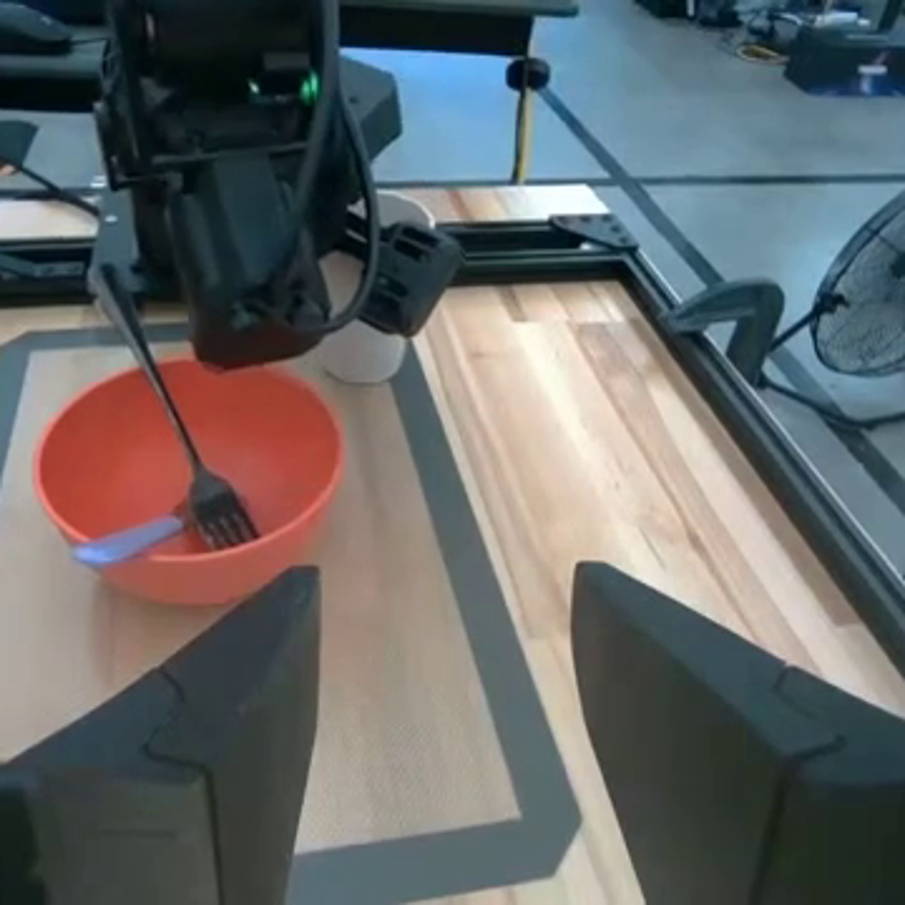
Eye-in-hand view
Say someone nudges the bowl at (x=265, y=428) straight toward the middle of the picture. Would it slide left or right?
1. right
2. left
1.
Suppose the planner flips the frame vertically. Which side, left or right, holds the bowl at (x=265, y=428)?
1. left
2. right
1.
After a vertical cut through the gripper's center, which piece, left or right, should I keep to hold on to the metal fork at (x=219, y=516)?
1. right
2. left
2.
